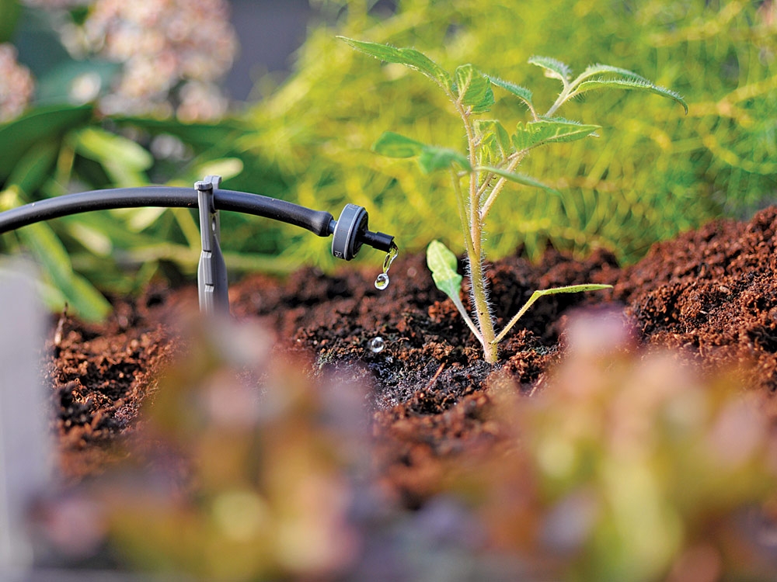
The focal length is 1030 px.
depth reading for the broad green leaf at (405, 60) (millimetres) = 284
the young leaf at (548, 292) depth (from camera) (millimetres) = 317
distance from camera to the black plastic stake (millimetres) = 318
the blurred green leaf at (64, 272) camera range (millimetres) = 476
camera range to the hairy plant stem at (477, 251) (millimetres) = 322
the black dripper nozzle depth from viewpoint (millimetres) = 304
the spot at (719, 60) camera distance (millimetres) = 527
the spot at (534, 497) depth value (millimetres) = 226
